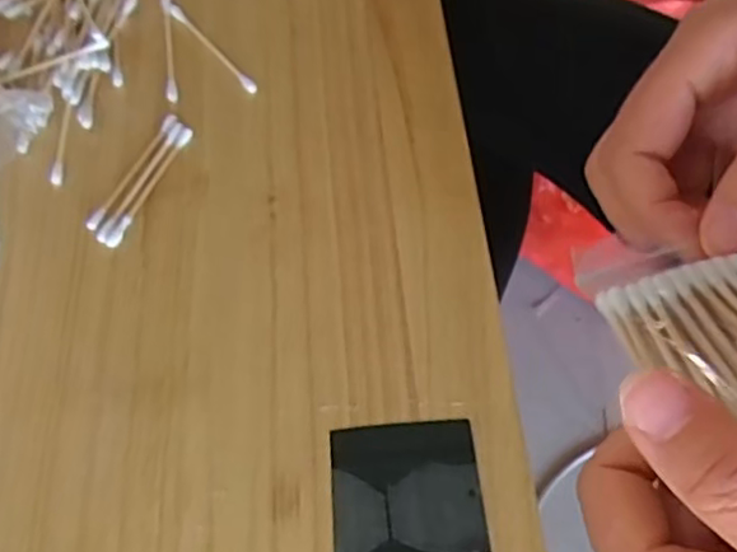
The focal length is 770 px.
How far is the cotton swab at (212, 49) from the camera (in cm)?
40.9
